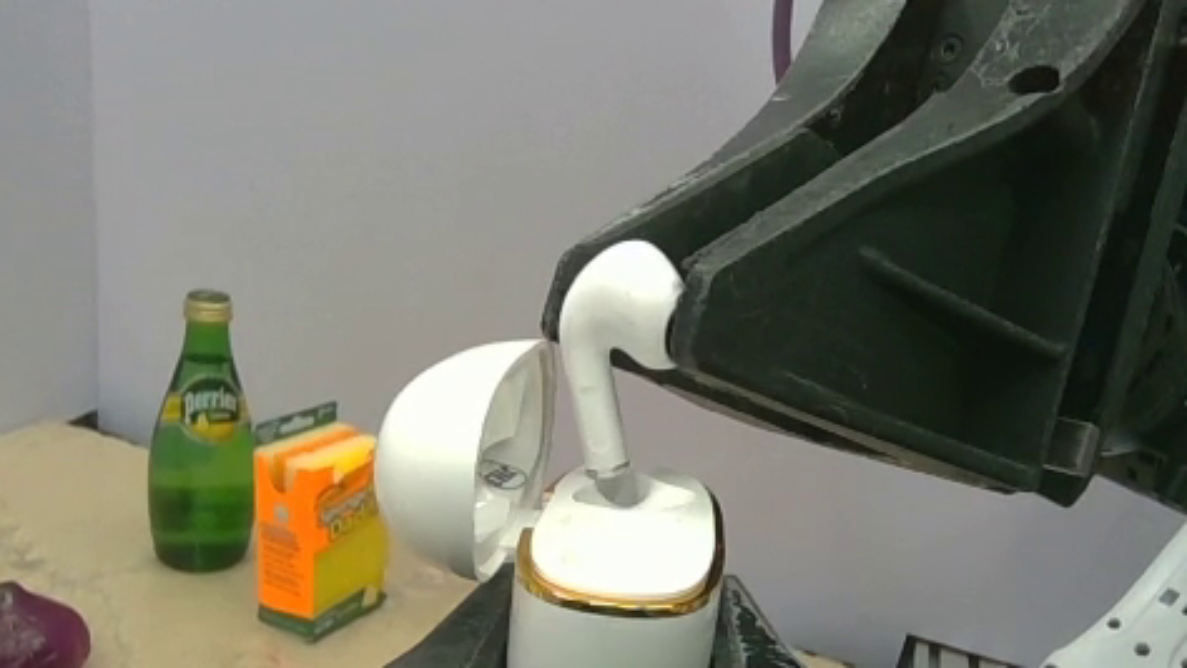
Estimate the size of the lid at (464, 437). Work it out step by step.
Physical size: about 2.9 cm
Opposite edges: (444, 563), (480, 348)
Apparent size = sqrt((480 - 444)^2 + (563 - 348)^2) = 218 px
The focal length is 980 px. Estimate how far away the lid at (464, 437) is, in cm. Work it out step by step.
Depth = focal length * physical size / apparent size = 980 * 2.9 / 218 = 13.0 cm
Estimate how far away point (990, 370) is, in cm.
16.1
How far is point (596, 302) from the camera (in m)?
0.124
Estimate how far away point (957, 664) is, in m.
0.731
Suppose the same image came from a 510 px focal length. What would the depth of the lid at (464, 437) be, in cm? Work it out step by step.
Depth = focal length * physical size / apparent size = 510 * 2.9 / 218 = 6.8 cm
